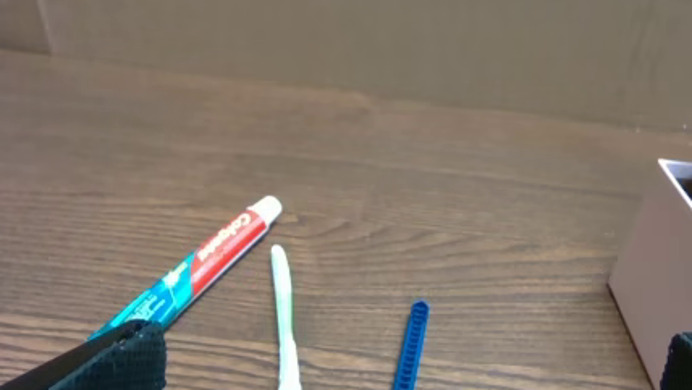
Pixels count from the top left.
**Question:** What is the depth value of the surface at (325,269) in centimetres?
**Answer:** Approximately 36.4 centimetres.

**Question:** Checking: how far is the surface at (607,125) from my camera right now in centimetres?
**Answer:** Approximately 58.2 centimetres.

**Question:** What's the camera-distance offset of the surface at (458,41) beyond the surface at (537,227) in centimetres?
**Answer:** Approximately 15.4 centimetres.

